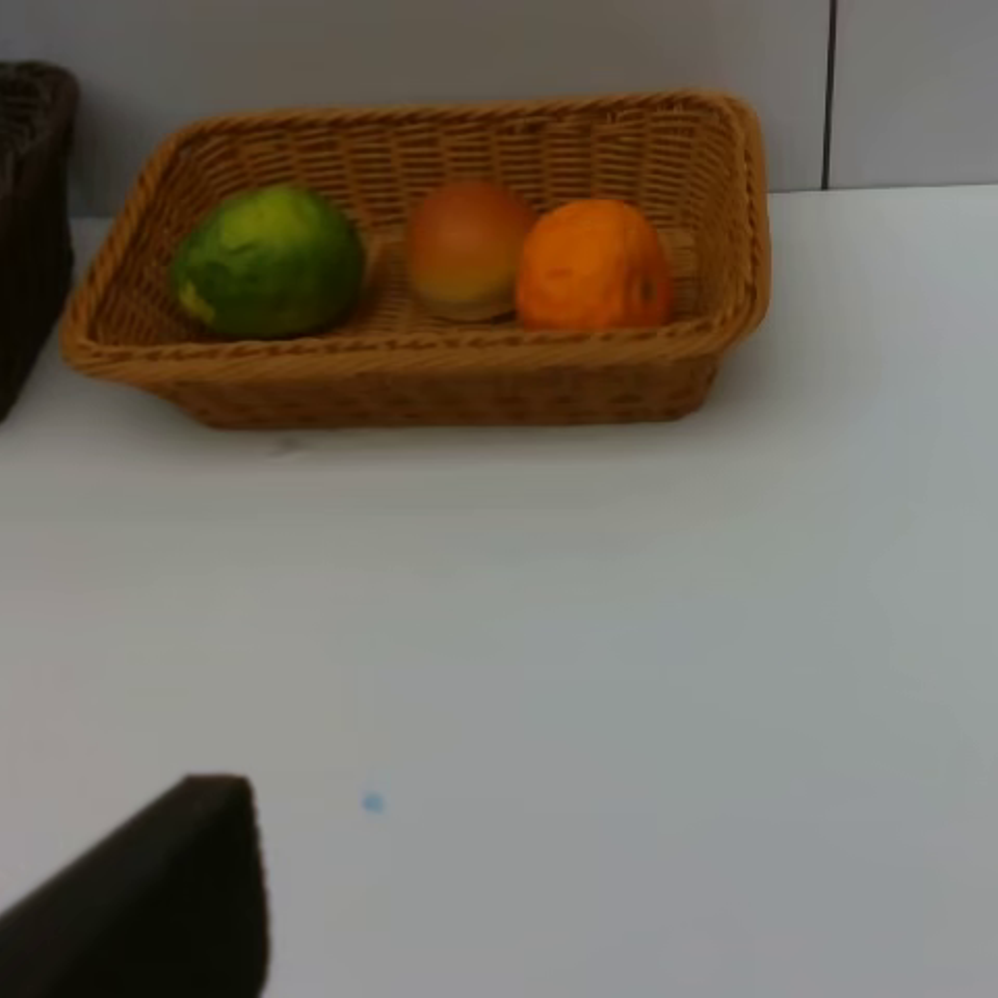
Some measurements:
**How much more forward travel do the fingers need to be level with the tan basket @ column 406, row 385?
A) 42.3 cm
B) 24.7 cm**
A

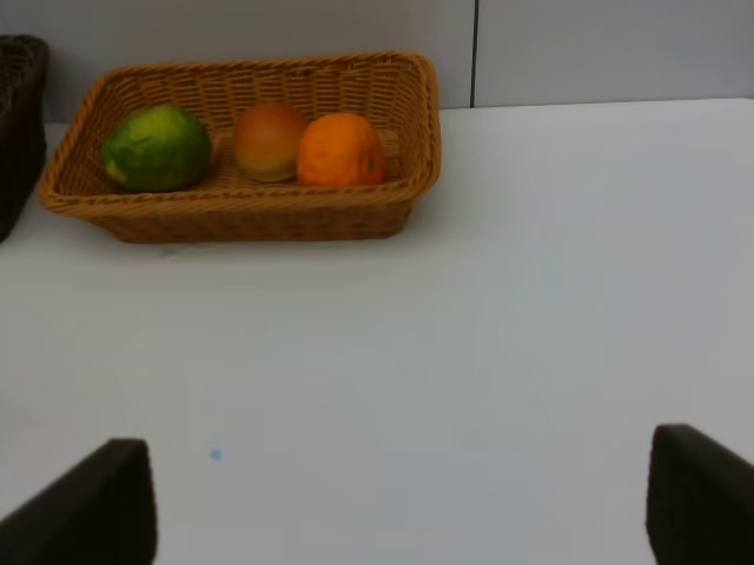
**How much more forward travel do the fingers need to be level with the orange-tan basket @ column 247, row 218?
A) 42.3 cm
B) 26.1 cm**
A

